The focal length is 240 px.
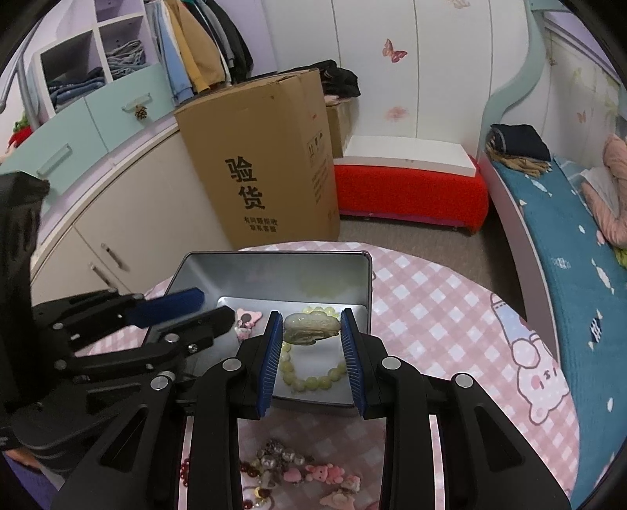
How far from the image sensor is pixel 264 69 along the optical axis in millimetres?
990

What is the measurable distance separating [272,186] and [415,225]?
0.835 meters

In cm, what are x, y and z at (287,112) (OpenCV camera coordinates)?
(-5.9, -40.8, 57.4)

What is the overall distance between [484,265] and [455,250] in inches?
6.99

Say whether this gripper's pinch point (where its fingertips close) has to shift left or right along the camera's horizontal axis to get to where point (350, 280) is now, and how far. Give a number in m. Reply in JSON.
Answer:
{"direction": "right", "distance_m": 0.029}

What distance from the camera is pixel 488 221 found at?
3.780 ft

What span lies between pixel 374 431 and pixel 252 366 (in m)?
0.116

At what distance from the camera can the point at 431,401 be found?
0.062 m

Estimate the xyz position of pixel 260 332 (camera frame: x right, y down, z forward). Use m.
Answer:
(-0.042, 0.061, 0.199)

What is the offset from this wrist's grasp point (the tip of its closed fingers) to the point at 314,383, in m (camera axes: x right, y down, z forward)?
(0.003, 0.052, 0.032)

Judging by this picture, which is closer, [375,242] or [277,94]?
[277,94]

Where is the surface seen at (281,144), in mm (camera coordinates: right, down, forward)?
(-79, -343, 653)

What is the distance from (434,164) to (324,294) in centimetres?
104.4

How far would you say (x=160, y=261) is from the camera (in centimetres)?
75.9

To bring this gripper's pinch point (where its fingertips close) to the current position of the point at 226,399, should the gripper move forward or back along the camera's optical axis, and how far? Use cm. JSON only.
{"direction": "back", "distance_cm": 6.6}

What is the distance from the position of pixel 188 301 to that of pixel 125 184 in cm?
68.7

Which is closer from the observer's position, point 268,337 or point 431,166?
point 268,337

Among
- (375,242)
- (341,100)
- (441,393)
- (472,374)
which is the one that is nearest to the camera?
(441,393)

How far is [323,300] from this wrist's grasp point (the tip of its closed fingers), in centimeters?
7.4

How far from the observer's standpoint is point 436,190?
0.976 m

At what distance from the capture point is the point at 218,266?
18.7 centimetres

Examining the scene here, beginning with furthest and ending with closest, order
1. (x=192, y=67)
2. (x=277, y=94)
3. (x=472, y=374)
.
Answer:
(x=192, y=67) → (x=277, y=94) → (x=472, y=374)

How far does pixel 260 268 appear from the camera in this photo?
0.180 metres

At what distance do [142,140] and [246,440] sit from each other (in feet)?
3.183

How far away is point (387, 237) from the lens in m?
1.208

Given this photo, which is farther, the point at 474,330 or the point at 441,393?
the point at 474,330

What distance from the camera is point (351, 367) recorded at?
0.088 meters
